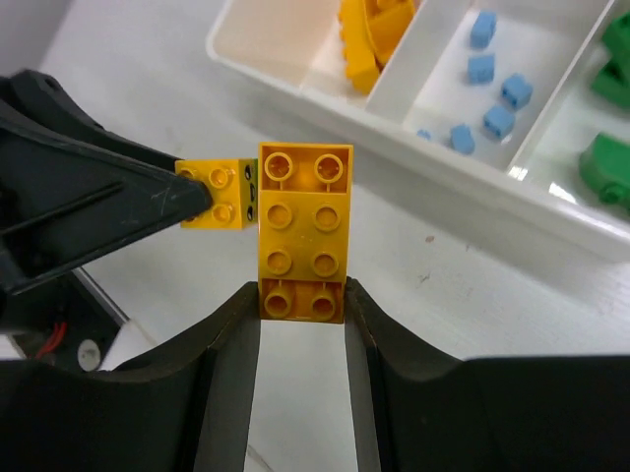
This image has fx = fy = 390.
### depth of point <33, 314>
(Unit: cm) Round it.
About 36 cm from the camera.

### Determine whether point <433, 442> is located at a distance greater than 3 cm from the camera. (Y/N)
Y

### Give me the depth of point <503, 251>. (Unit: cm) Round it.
25 cm or so.

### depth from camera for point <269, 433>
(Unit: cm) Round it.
Around 29 cm.

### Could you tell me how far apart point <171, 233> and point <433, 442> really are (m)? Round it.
Straight line: 0.35 m.

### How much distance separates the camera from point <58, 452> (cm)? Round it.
Somewhere near 4 cm.

